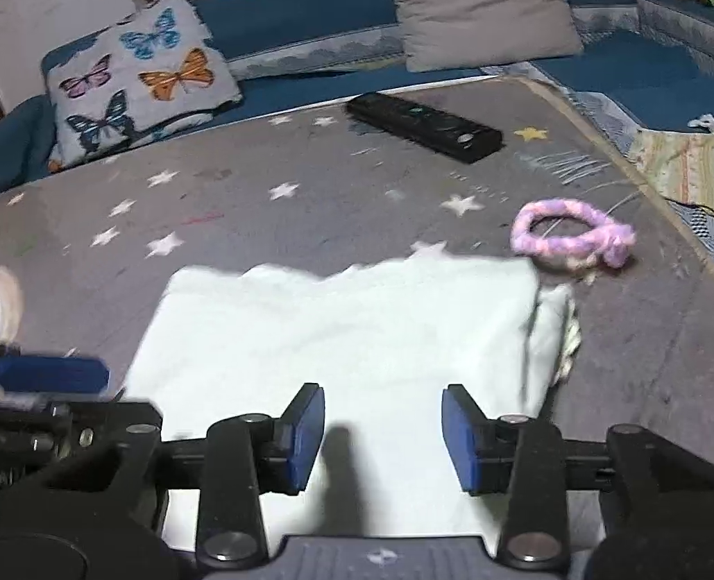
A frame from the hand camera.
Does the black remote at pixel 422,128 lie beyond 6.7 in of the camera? Yes.
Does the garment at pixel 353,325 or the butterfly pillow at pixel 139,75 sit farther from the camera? butterfly pillow
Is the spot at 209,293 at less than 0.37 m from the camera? Yes.
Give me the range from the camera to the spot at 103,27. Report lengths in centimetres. 168.9
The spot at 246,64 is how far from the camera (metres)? 1.665
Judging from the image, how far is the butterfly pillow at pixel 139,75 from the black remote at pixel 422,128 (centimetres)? 140.4
